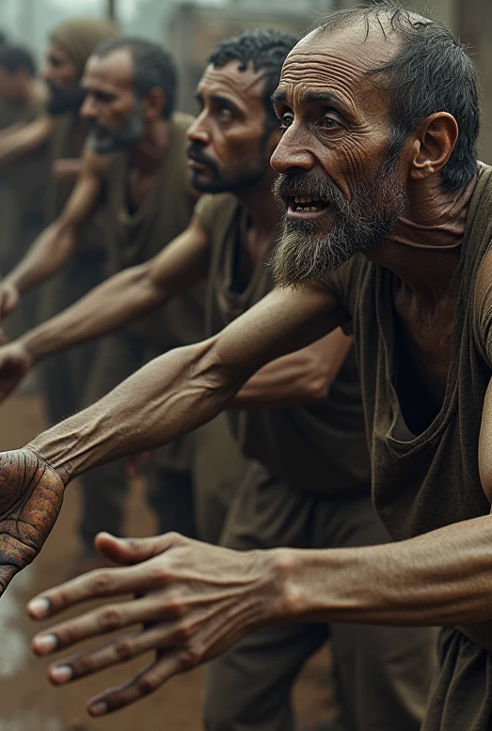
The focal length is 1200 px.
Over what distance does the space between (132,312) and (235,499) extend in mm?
630

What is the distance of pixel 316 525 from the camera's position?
316cm

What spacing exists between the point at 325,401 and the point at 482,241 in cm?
108

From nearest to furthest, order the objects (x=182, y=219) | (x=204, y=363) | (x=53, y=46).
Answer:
(x=204, y=363)
(x=182, y=219)
(x=53, y=46)

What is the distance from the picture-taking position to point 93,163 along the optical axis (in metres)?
4.67

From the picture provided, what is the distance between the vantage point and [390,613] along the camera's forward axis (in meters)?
1.50

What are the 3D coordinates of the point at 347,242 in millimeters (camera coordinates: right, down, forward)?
(169, -204, 2000)

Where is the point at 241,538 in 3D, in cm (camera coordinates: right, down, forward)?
(-1, 47, 325)

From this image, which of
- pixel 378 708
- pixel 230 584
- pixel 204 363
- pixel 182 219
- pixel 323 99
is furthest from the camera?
pixel 182 219

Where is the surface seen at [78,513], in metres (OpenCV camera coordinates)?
(-0.82, 0.73, 5.91)

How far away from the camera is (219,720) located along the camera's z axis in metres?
3.05

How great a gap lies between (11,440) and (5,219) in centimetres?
259

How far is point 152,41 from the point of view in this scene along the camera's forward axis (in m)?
4.72

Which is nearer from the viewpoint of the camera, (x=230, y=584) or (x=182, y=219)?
(x=230, y=584)

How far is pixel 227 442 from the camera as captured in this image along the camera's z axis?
3.73 meters

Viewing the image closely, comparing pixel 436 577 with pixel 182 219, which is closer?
pixel 436 577

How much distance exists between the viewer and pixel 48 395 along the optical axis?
6099 millimetres

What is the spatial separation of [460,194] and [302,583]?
0.84m

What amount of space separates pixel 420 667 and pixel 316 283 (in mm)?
1151

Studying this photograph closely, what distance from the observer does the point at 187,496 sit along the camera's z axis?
4.65 m

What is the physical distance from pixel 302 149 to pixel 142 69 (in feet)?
8.71

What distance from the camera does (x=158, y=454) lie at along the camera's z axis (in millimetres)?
4503

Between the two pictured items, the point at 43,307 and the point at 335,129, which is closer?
the point at 335,129
